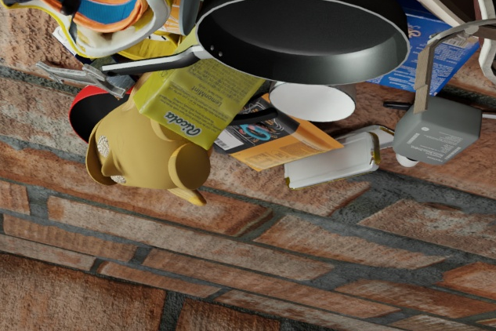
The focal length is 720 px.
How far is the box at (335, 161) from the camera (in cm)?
115.7
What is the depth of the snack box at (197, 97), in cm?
88.6
